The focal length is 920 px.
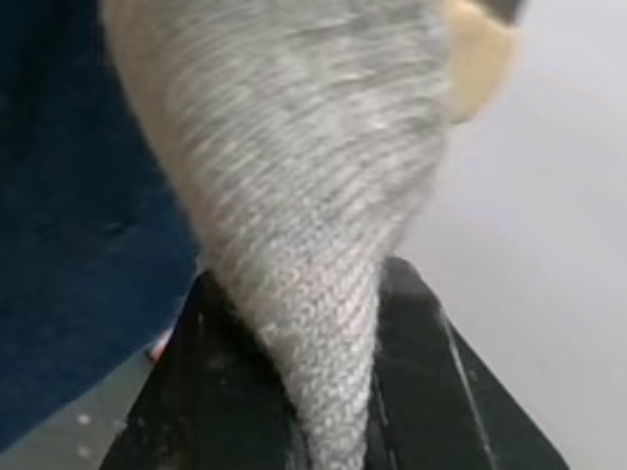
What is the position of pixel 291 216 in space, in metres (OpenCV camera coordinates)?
(-0.002, -0.001, 0.067)

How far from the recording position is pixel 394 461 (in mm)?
65

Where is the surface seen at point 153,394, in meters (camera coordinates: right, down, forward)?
(-0.012, 0.012, 0.067)

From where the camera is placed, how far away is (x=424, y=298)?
7.6cm

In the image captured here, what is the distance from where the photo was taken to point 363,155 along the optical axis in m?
0.069

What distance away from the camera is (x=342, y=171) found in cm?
6.8

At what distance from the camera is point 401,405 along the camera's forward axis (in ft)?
0.221

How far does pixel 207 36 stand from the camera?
0.217 feet

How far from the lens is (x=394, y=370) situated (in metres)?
0.069

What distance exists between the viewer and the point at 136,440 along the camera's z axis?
6.5cm

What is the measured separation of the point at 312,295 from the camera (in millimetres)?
68
